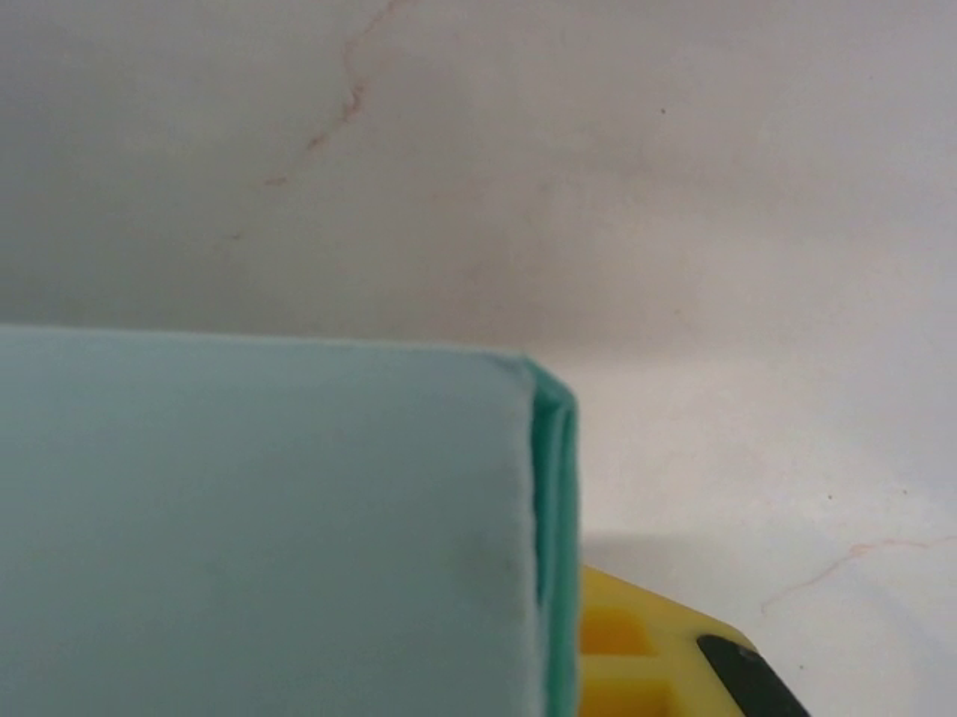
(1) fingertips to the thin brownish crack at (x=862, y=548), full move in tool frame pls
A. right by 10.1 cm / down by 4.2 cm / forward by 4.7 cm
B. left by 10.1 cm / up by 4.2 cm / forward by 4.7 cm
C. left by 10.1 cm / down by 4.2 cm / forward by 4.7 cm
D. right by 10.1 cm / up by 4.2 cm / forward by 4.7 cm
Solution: A. right by 10.1 cm / down by 4.2 cm / forward by 4.7 cm
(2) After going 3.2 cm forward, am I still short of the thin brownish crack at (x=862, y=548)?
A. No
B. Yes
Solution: B. Yes
